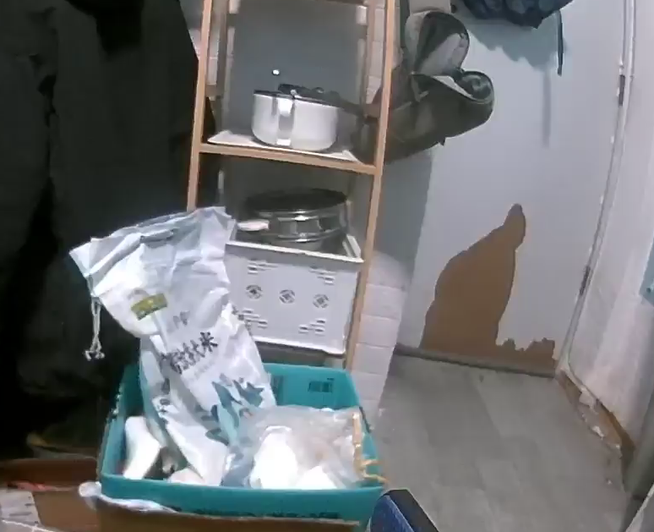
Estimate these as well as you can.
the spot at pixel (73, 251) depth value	563 millimetres
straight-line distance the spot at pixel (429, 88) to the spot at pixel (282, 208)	342 millimetres
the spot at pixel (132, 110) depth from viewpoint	743 millimetres
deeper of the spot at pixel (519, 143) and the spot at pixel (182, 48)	The spot at pixel (519, 143)
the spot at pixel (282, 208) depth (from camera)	941 millimetres
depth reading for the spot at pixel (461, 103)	808 millimetres
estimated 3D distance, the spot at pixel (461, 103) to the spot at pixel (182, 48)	512 millimetres
